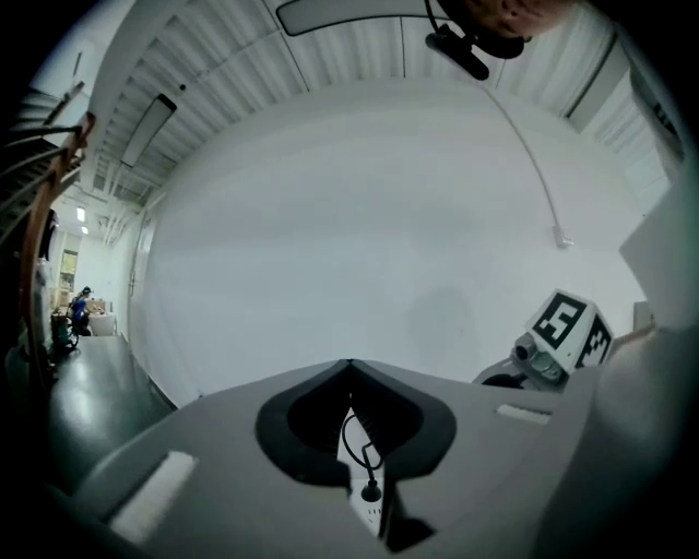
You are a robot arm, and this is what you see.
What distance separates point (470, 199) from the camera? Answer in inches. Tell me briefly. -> Measured from the camera, point (470, 199) is 19.6 inches away.
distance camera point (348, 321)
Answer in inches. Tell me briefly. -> Seen from the camera, point (348, 321) lies at a depth of 21.2 inches.
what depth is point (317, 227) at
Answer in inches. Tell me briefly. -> Point (317, 227) is at a depth of 24.3 inches.
